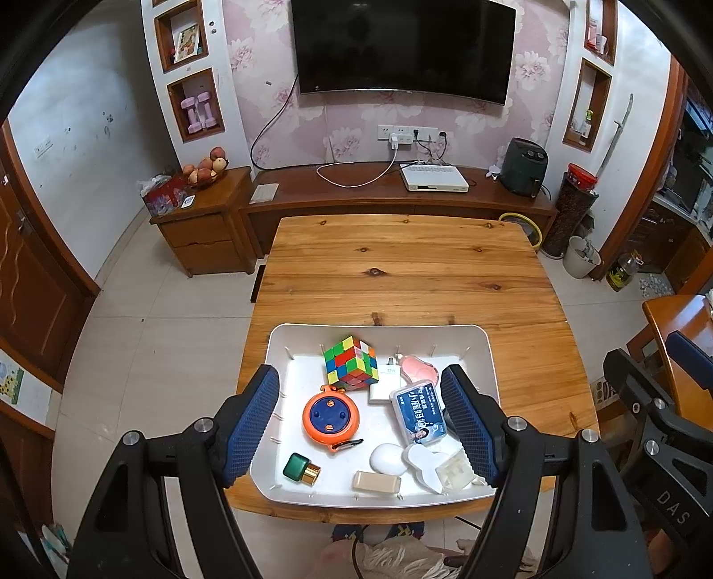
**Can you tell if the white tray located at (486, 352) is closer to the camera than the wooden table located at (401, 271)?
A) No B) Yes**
B

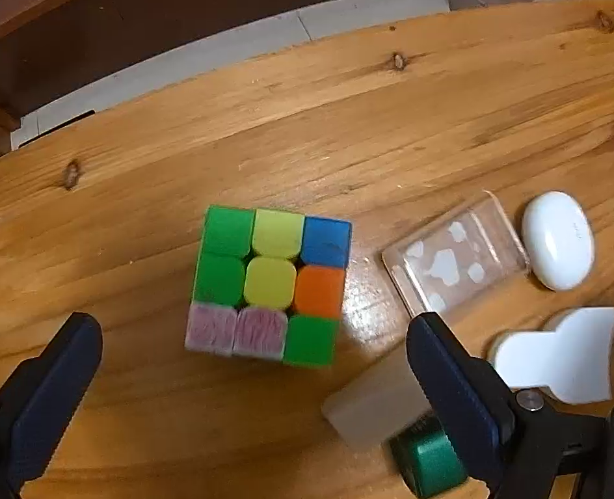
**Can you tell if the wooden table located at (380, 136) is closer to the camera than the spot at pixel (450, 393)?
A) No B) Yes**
A

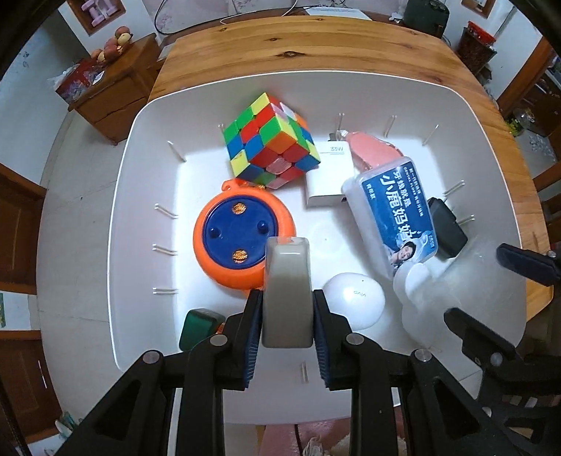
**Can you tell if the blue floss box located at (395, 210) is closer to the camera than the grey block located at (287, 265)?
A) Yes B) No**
B

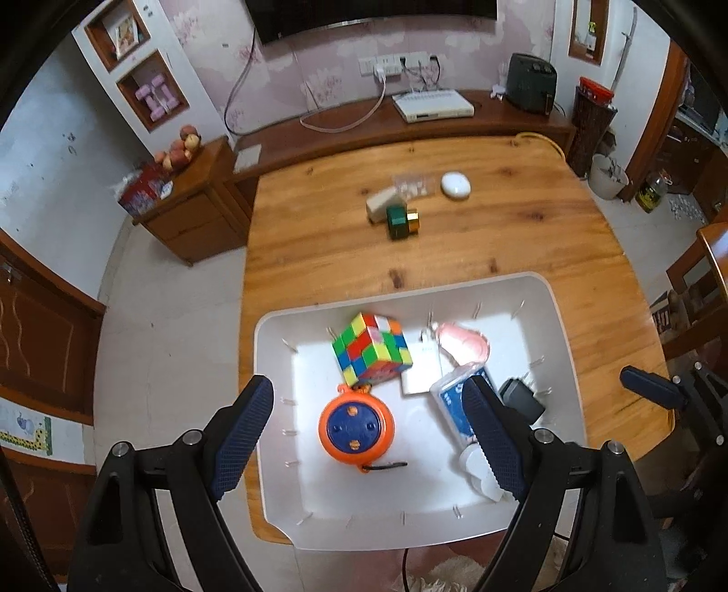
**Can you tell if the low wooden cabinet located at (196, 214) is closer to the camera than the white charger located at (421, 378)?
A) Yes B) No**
B

